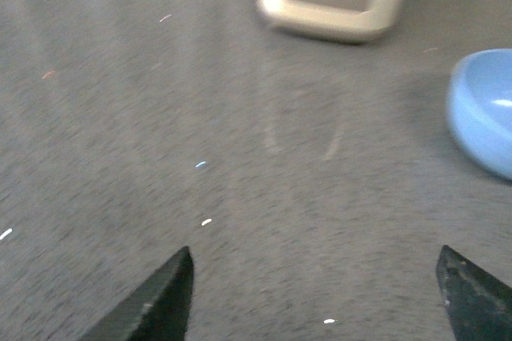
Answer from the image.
### do i go right to grab the blue bowl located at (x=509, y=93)? (yes/no)
Yes

### How far does the hand need to go straight ahead to be even with the blue bowl, in centimeters? Number only.
25

